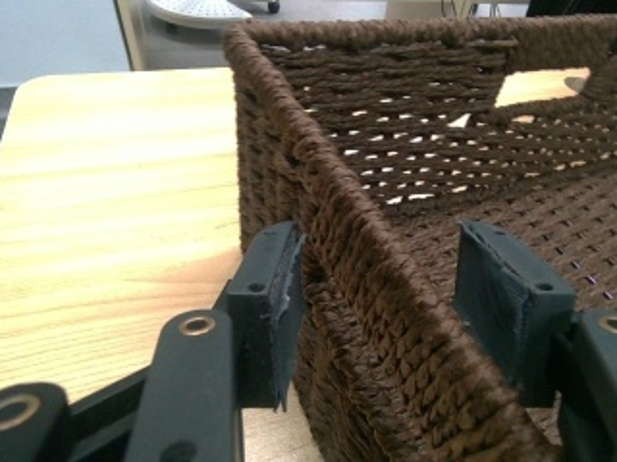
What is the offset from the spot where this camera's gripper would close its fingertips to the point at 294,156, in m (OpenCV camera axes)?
(-0.022, -0.028, 0.008)

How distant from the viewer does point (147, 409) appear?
0.181ft

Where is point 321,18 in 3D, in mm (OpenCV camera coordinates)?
(63, -1033, 2010)

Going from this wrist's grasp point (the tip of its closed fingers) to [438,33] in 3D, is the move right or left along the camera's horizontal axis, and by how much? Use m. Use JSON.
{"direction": "right", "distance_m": 0.044}

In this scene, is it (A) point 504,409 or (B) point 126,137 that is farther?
(B) point 126,137

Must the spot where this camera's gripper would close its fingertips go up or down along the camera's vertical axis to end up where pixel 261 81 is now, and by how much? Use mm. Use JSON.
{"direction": "up", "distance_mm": 56}

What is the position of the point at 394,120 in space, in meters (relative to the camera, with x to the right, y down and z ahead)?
(0.044, -0.057, 0.210)

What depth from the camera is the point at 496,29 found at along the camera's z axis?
0.200 metres

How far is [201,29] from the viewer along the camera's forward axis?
6.068ft

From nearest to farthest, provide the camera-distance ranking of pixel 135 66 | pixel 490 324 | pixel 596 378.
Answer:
pixel 596 378 < pixel 490 324 < pixel 135 66

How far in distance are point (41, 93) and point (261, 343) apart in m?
0.357

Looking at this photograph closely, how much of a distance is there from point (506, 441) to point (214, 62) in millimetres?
1779

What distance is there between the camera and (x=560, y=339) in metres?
0.070

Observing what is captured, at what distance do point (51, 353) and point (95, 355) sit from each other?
1.9 cm

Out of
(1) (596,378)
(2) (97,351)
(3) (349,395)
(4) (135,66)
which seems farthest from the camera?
(4) (135,66)

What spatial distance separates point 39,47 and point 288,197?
1.456 meters

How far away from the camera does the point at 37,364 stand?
190mm

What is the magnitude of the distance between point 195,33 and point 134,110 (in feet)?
5.580

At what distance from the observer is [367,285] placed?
88 millimetres

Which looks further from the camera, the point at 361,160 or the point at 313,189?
the point at 361,160

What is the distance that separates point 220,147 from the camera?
0.311 metres

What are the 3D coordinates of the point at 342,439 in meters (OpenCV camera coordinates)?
(0.011, 0.068, 0.135)

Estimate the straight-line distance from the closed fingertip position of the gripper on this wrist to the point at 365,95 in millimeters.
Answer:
112

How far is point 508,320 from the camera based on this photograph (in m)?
0.078

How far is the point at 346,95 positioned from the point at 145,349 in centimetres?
15.1

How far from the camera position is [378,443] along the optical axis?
93 millimetres

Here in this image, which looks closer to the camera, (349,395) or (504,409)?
(504,409)
